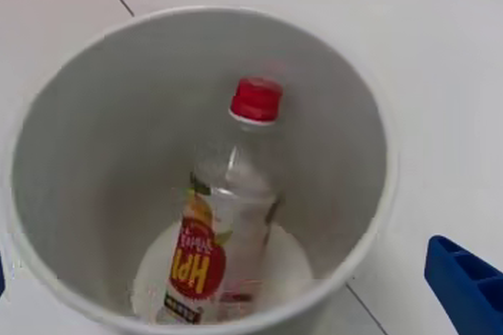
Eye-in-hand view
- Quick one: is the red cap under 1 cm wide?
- no
